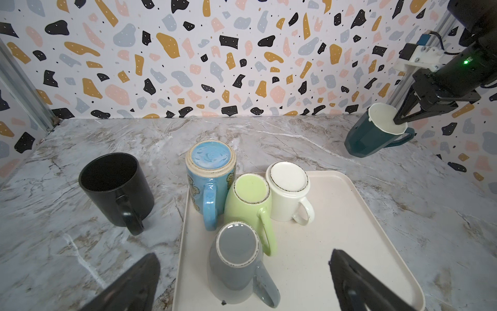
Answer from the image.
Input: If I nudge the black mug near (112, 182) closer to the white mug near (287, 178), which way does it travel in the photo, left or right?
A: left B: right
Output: B
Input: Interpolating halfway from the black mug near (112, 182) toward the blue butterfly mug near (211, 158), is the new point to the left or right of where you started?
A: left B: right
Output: B
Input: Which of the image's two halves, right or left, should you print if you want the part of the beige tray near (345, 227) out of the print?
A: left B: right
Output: A
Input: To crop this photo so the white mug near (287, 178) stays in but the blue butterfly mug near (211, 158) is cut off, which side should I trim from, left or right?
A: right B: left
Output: B
